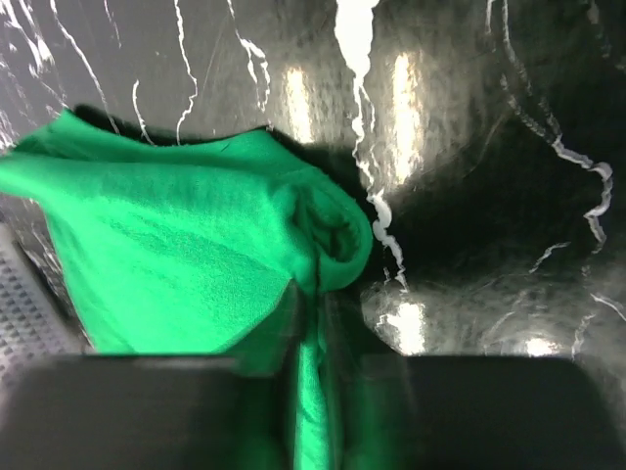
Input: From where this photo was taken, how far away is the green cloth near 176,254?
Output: Around 16.9 cm
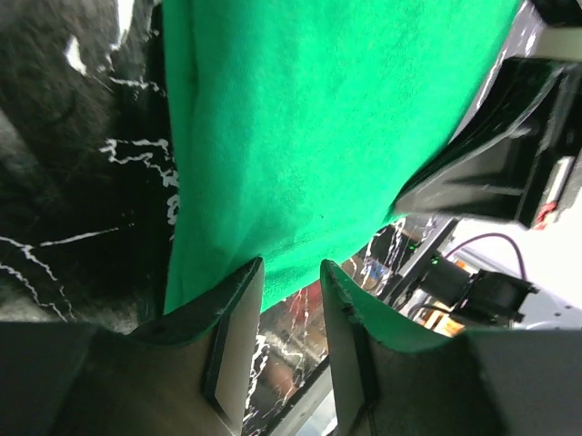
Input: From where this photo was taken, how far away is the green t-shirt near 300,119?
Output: Around 12.6 cm
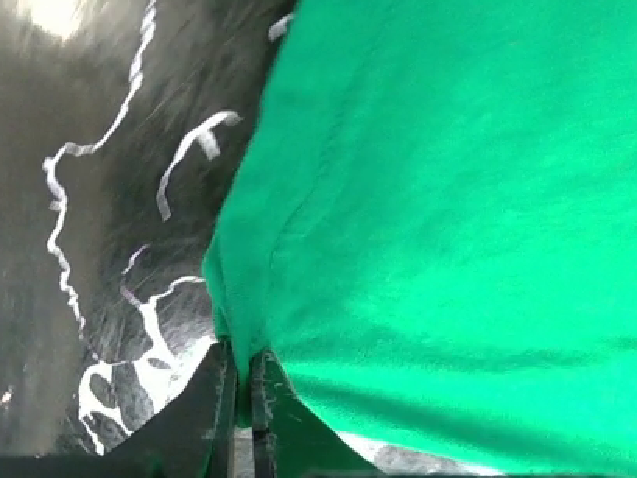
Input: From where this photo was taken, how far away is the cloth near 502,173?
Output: Around 13.2 cm
